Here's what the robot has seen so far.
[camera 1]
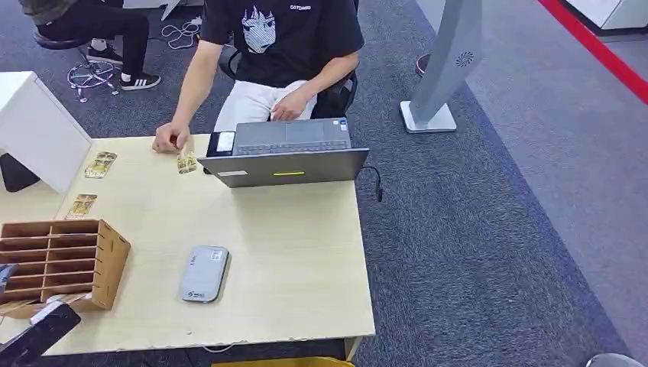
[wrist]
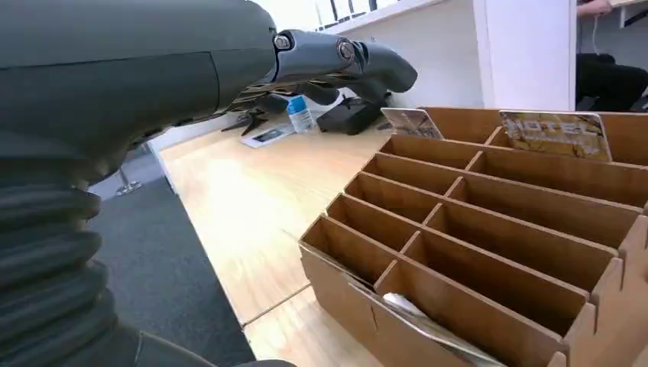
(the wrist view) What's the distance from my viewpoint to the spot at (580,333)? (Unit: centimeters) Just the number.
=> 13.9
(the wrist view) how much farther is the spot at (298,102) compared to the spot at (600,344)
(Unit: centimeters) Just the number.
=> 79.8
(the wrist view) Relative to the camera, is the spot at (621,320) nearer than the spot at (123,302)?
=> Yes
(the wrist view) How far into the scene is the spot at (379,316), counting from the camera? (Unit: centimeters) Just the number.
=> 21.1
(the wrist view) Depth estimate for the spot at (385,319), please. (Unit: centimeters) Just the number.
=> 20.5
